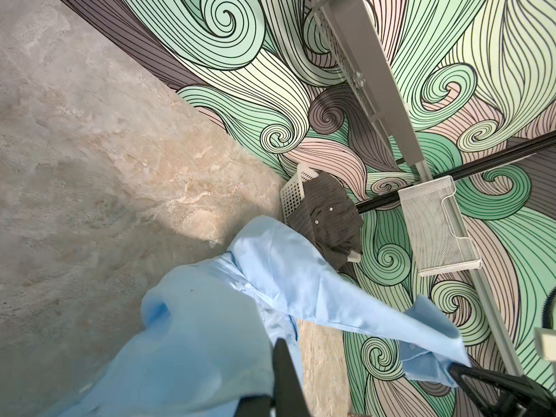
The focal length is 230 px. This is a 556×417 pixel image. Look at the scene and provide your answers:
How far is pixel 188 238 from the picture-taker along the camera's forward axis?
441 mm

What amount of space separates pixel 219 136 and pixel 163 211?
0.887 feet

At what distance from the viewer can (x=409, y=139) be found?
504mm

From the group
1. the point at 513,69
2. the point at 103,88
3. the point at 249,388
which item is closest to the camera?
the point at 249,388

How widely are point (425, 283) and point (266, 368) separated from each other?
86.2 cm

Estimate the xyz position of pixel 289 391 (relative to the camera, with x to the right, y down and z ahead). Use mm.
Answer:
(3, 48, 65)

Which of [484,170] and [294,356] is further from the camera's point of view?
[484,170]

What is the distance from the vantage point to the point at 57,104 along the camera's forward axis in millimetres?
338

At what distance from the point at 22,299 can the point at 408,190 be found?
0.937 meters

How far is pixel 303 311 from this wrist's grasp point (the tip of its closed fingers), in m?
0.247

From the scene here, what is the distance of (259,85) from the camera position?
0.571 m

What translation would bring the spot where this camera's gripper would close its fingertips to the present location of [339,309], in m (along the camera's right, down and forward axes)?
(0.086, 0.073, 0.219)

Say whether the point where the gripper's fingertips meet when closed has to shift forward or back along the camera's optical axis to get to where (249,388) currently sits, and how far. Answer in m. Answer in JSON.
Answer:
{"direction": "back", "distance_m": 0.026}

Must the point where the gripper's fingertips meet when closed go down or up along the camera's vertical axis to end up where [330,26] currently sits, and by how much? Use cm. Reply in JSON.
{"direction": "up", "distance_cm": 29.0}

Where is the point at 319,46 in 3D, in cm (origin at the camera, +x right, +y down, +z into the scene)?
(8.6, -32.1, 50.9)

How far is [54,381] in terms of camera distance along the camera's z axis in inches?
9.67

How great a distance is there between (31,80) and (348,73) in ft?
1.549

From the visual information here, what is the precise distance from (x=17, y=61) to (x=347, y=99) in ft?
2.034

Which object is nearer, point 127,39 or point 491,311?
point 127,39

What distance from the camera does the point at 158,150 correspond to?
45.2 centimetres

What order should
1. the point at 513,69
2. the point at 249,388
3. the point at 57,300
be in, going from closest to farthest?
the point at 249,388 < the point at 57,300 < the point at 513,69

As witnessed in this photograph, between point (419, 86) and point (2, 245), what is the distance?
796mm

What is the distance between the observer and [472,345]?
647 millimetres

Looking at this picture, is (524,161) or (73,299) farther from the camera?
(524,161)

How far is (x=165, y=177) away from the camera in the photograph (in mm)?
445

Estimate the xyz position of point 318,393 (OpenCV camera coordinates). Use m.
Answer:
(0.103, 0.447, 0.596)

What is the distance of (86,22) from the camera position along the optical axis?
0.418 meters
